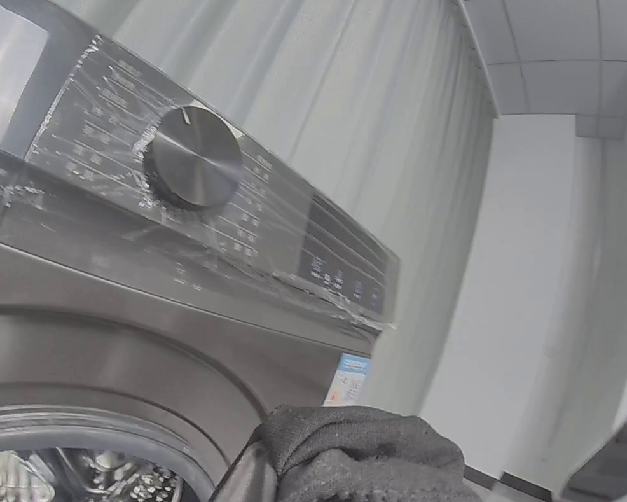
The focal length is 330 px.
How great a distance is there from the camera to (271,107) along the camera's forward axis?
0.899 m

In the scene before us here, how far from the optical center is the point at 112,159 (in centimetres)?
14.7

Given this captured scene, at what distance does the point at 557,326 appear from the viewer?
6.723 ft

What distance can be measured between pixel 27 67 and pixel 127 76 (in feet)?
0.177

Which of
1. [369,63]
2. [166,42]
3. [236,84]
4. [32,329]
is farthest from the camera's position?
[369,63]

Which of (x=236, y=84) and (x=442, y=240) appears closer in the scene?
(x=236, y=84)

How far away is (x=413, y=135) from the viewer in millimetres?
1527

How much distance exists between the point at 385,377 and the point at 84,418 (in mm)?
1718

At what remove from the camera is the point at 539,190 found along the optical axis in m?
2.359

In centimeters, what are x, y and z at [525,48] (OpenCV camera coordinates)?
(156.4, -147.3, 197.8)

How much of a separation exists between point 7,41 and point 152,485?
2.124 feet

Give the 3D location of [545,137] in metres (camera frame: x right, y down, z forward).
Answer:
(1.989, -0.970, 2.447)

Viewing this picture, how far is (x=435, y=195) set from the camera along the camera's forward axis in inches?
70.64

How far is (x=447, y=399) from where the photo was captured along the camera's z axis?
2201mm

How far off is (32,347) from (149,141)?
13.0 centimetres

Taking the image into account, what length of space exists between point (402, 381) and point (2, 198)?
6.731 feet

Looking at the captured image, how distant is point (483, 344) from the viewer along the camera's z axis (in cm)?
221.6

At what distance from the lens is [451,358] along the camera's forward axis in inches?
90.32

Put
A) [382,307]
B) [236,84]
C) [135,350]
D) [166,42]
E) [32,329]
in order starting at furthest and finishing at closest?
[236,84] → [166,42] → [382,307] → [135,350] → [32,329]

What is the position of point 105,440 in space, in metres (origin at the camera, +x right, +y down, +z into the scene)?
(-0.131, 0.121, 0.166)

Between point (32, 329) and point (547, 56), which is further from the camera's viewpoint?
point (547, 56)

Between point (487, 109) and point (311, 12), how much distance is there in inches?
88.17

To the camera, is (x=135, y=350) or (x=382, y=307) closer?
(x=135, y=350)
